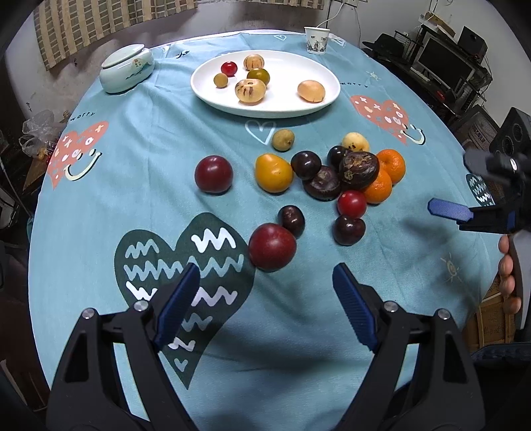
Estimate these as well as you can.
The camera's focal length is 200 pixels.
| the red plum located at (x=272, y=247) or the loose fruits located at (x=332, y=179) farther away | loose fruits |
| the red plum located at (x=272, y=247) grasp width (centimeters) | 4 |
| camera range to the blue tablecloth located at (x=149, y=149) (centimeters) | 23 |
